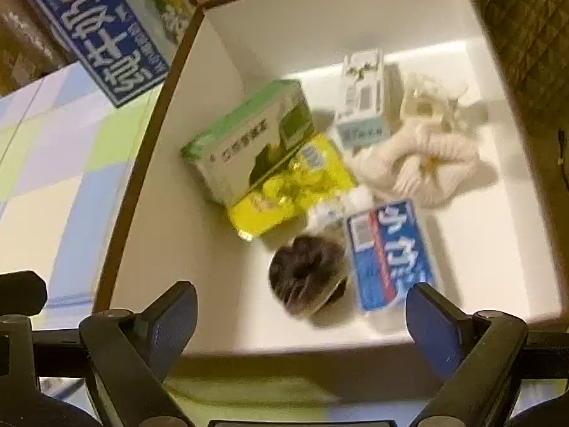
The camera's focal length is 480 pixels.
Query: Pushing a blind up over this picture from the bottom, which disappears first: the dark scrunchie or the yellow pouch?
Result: the dark scrunchie
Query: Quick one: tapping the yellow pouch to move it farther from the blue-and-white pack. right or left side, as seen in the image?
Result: right
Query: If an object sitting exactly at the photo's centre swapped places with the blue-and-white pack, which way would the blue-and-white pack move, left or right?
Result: left
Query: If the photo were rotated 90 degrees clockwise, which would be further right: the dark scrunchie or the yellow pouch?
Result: the yellow pouch
